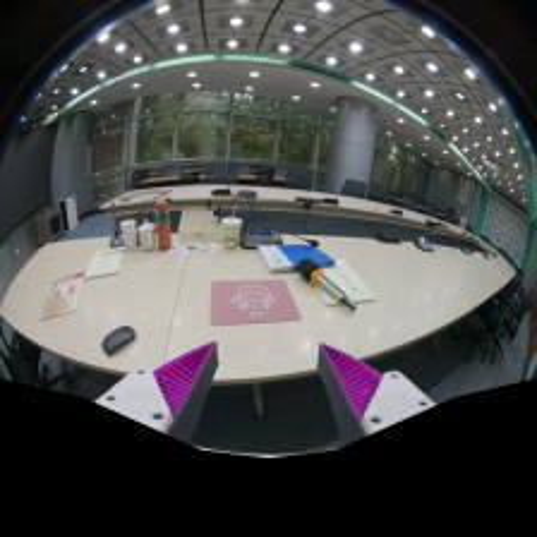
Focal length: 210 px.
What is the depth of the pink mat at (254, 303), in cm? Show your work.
True span ≈ 25.2 cm
Edges: (212, 303), (293, 303)
Span in the image = 293 − 212 = 81 px
Distance = focal length × true span / span in the image = 210 × 25.2 / 81 = 65.3 cm
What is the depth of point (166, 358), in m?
0.417
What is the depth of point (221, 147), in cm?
478.0
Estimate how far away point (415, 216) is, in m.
2.802
